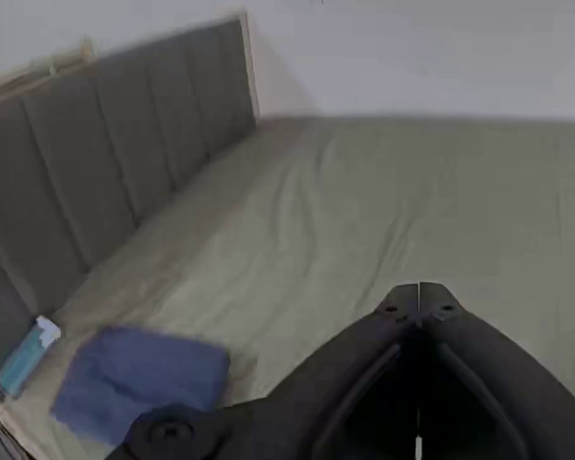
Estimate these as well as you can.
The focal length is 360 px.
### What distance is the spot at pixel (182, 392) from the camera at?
18.6 inches from the camera.

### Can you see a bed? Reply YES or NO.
YES.

